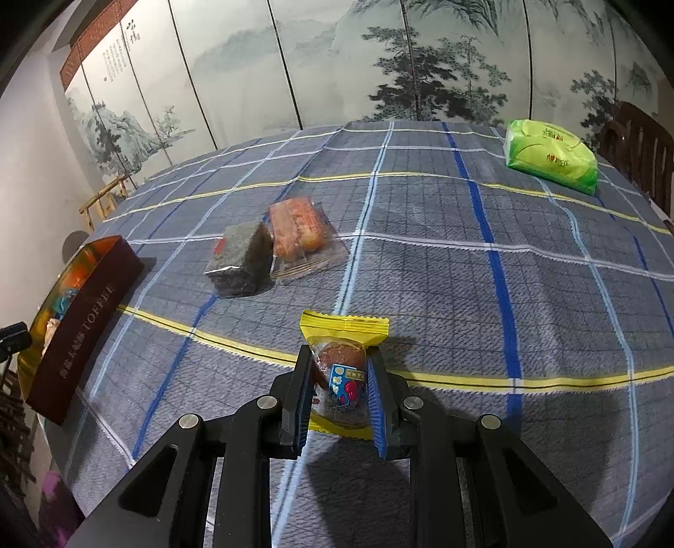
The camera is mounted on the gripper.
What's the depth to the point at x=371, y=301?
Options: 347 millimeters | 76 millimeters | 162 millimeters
162 millimeters
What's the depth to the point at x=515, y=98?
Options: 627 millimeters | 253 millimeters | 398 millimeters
627 millimeters
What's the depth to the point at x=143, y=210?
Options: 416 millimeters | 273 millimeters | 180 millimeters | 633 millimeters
416 millimeters
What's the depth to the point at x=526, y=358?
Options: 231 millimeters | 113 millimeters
113 millimeters
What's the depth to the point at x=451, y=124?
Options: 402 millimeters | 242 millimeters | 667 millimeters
402 millimeters
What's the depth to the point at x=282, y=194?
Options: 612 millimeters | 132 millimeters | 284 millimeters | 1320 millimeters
284 millimeters
